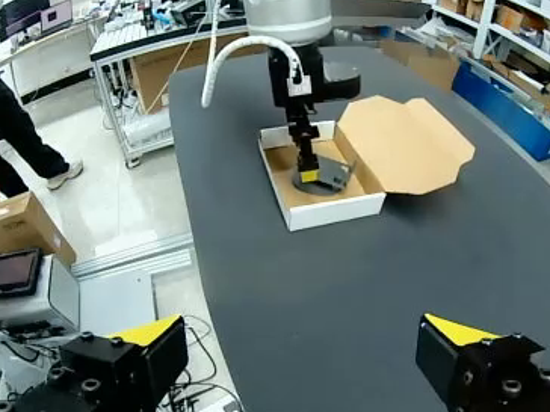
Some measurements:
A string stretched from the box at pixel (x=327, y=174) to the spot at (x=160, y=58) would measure fifty-seven inches.
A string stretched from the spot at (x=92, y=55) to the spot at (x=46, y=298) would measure forty-three inches.
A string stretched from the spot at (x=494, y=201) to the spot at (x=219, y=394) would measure thirty-eight inches.
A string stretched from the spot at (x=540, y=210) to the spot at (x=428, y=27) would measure one hundred thirty-nine inches.
